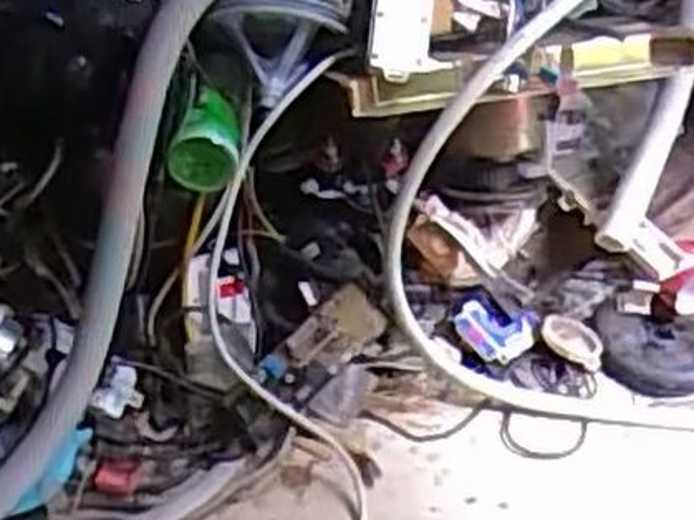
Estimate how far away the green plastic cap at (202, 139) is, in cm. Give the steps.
Opposite edges: (229, 99), (184, 189)
Real size ≈ 9.6 cm
Size in the image = √((229 - 184)² + (189 - 99)²) = 101 px
Focal length ≈ 1130 px
Distance = focal length × real size / size in the image = 1130 × 9.6 / 101 = 107.4 cm
